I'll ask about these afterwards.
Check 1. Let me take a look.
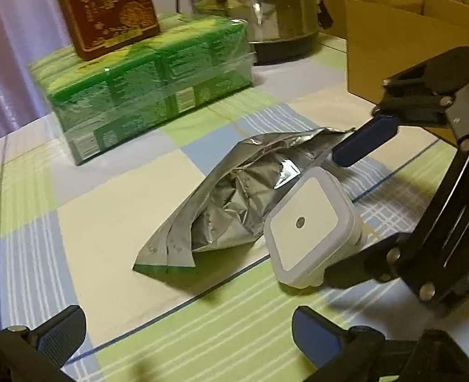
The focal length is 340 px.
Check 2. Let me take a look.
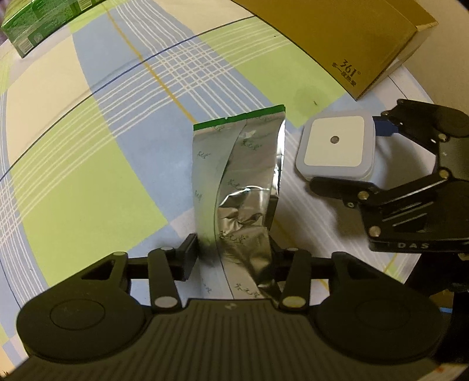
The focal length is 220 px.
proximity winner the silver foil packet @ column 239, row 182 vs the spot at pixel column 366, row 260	silver foil packet @ column 239, row 182
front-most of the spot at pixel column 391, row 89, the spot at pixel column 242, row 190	spot at pixel column 242, row 190
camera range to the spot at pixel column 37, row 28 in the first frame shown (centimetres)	105.2
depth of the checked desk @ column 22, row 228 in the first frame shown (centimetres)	29.3
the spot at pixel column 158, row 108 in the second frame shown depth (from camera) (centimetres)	19.5
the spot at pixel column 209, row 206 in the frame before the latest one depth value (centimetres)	21.2
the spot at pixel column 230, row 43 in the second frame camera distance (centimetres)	22.6
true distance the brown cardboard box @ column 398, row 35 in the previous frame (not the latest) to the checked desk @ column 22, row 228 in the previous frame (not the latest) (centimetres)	44.4
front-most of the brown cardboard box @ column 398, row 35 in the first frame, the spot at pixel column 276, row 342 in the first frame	spot at pixel column 276, row 342 in the first frame
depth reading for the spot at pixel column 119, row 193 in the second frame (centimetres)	17.3
